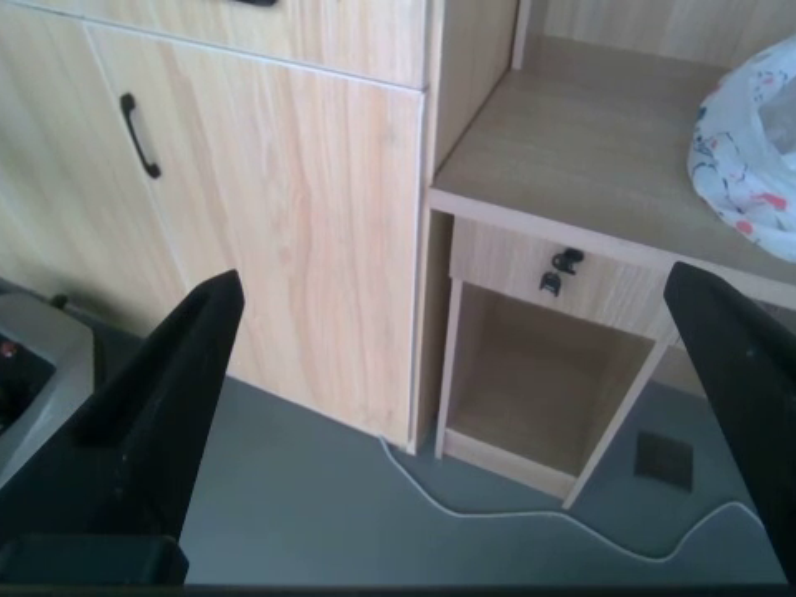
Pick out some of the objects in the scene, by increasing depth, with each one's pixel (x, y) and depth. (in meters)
1. wooden cabinet: [373, 40]; 0.535 m
2. wooden cabinet: [302, 183]; 0.708 m

